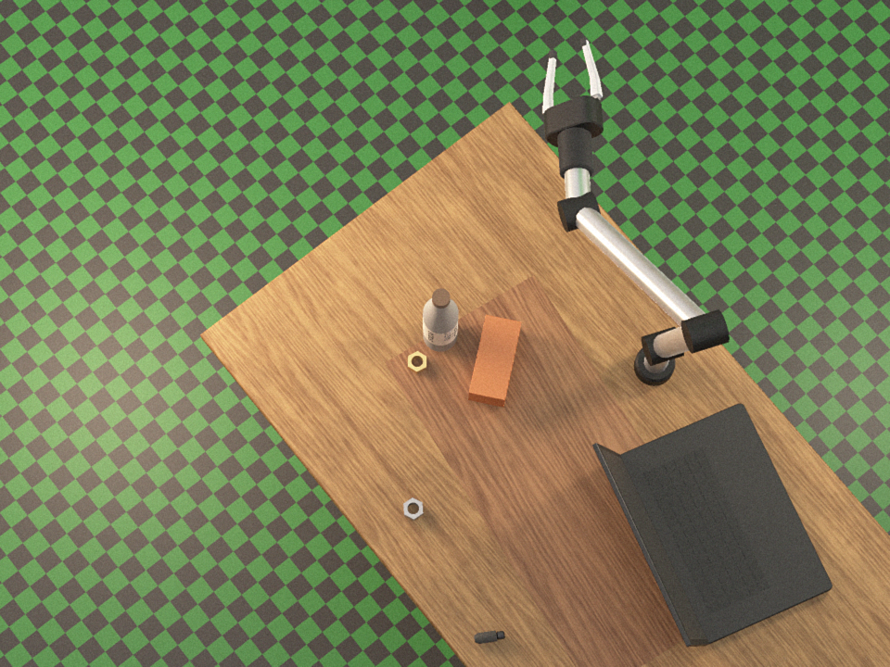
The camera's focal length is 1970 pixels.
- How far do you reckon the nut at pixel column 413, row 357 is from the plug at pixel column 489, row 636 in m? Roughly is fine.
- 0.5 metres
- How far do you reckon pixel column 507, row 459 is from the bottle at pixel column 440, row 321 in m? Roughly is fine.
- 0.3 metres
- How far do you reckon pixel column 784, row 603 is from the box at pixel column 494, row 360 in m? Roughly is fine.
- 0.6 metres
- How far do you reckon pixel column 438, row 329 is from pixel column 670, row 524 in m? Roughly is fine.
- 0.5 metres
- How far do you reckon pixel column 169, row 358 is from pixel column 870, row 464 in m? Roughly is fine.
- 1.5 metres
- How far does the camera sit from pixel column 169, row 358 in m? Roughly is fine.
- 4.1 metres
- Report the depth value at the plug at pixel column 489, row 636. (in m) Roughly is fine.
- 3.3 metres
